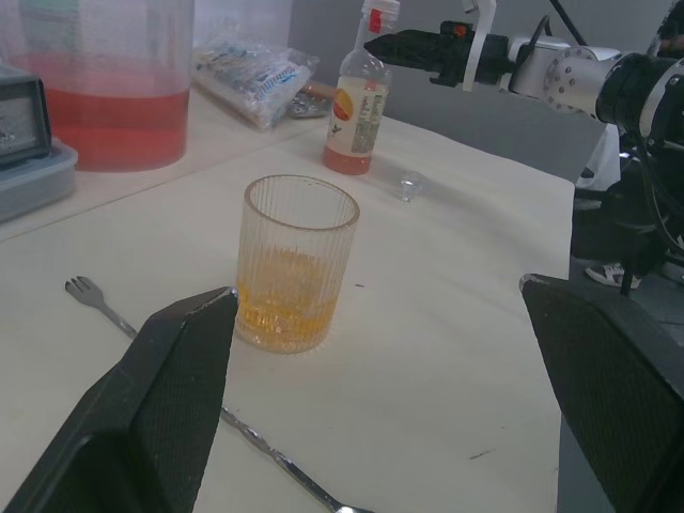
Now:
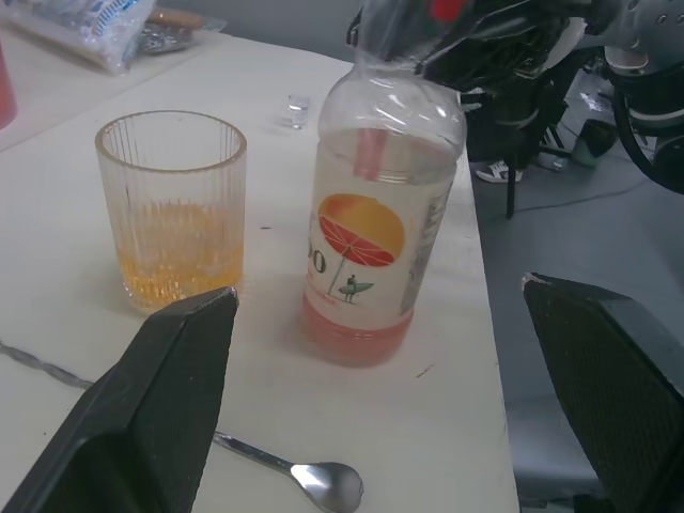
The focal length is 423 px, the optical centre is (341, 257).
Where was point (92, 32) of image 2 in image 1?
[254, 97]
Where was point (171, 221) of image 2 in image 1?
[285, 266]
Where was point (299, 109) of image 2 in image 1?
[411, 184]
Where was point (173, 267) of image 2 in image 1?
[277, 303]
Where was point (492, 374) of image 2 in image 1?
[549, 478]
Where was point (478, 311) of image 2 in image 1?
[547, 411]
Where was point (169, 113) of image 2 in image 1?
[303, 178]
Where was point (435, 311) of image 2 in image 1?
[503, 400]
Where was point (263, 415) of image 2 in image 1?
[322, 451]
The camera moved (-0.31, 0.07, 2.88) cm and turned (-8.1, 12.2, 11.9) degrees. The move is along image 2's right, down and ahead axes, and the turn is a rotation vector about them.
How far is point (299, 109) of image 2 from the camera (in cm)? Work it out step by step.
Match in image 1: (411, 184)
Lens distortion: small
With the camera's turn undone = (411, 184) rotated by (8.1, -12.2, -11.9) degrees = (298, 118)
Shift in y = 118 - 109 = 9 px, too small to triangulate
Depth: about 45.1 cm
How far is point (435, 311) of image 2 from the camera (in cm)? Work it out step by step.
Match in image 1: (503, 400)
Lens distortion: small
With the camera's turn undone = (503, 400) rotated by (8.1, -12.2, -11.9) degrees = (421, 306)
Shift in x = 421 - 435 = -14 px
Pixels from centre = 421 - 341 = 80 px
Depth = (focal length * move right - pixels from centre * move ahead) / shift = (423 * (-0.31) - 80 * 2.88) / (-14) = (-131.13 - 230.4) / (-14) = -361.53 / (-14) = 25.8 cm
